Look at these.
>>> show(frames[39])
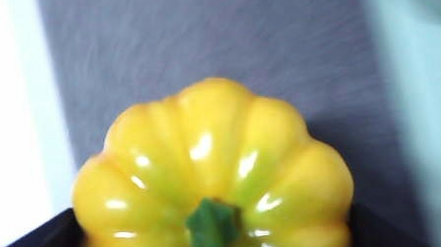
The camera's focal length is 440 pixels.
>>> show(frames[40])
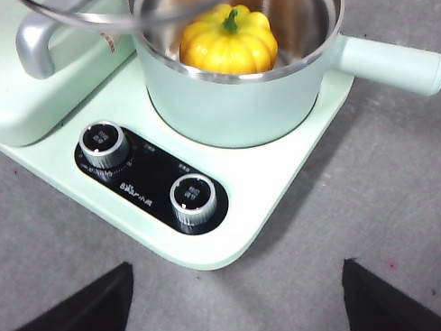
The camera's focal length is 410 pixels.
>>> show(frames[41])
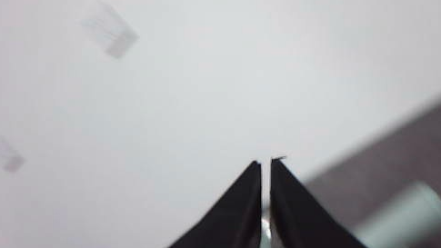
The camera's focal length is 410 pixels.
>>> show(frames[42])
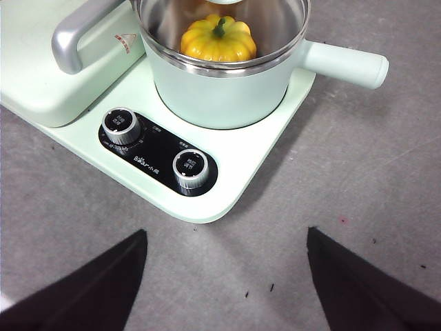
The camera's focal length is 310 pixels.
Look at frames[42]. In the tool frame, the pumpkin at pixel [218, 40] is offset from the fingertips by 0.8 cm to the left, 7.5 cm up and 23.5 cm forward.
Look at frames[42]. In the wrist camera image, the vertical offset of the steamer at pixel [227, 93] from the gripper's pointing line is 3.1 cm up.
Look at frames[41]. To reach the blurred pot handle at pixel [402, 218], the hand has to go right.
